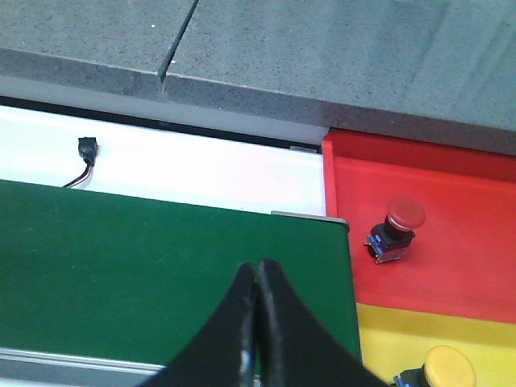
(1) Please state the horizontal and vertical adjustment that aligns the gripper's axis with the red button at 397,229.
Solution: Right by 13.8 cm, then down by 11.3 cm
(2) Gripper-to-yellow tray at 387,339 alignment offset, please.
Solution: Right by 12.3 cm, then down by 20.5 cm
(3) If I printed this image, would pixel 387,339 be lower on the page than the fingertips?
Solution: Yes
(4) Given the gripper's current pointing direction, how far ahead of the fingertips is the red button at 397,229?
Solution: Roughly 26.5 cm
